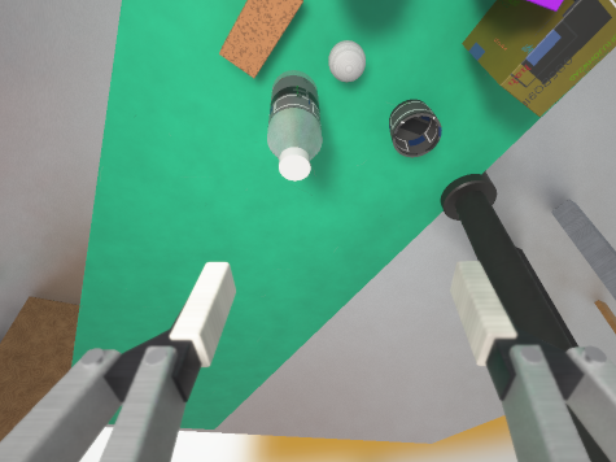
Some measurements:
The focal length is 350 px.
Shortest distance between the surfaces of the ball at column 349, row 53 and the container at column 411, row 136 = 0.073 m
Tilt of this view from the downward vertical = 46 degrees
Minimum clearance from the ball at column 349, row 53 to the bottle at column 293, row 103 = 0.028 m
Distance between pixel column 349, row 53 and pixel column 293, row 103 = 0.084 m
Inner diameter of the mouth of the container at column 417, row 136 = 0.058 m
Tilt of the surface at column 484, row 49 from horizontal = 90 degrees
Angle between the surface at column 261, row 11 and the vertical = 90 degrees
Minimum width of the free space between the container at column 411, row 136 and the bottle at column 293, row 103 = 0.099 m
